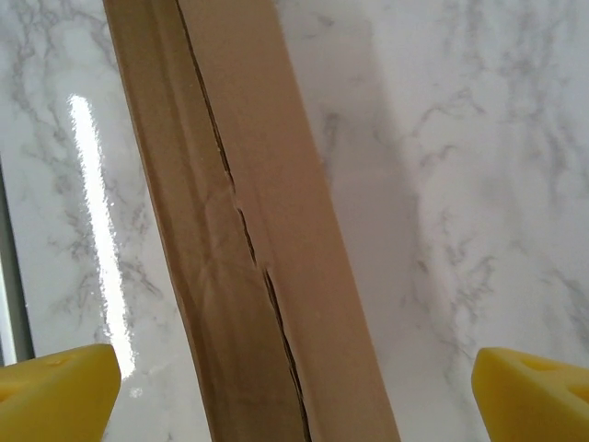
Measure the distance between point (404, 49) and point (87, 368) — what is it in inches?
12.97

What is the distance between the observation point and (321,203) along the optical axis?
5.41 inches

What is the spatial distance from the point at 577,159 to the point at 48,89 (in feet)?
1.484

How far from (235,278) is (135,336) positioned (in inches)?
7.45

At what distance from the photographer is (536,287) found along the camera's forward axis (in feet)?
1.021

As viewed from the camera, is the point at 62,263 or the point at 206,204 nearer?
the point at 206,204

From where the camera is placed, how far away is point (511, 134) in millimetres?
318

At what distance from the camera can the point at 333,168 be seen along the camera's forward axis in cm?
30.0

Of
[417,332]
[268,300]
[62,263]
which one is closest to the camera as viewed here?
[268,300]

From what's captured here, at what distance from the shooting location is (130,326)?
10.85 inches

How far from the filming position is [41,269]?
0.272 meters

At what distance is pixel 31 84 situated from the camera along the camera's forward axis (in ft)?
0.918

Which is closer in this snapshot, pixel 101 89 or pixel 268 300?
pixel 268 300

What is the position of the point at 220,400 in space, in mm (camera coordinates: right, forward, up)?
(-26, 127, -62)

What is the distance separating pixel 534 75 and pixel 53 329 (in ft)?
1.491

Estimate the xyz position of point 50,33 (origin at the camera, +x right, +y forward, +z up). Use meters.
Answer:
(-0.193, 0.284, 0.151)

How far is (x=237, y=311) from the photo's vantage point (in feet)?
0.423

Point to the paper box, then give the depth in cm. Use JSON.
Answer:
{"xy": [238, 230], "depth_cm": 13.1}
